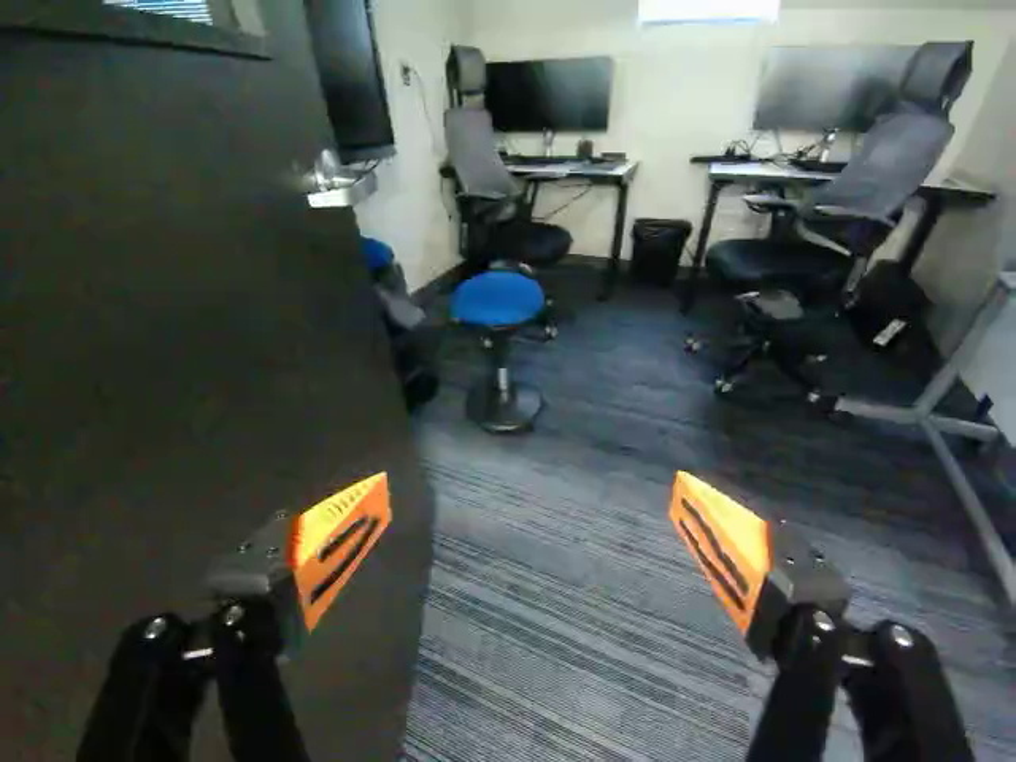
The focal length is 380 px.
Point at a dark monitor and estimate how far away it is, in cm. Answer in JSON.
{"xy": [534, 96], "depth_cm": 234.1}
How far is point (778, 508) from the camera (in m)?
1.234
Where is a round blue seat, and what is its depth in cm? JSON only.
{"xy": [492, 300], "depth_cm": 127.2}
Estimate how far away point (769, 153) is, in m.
2.210
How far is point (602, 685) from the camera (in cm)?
87.9
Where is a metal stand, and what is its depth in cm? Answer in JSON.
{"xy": [918, 416], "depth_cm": 141.9}
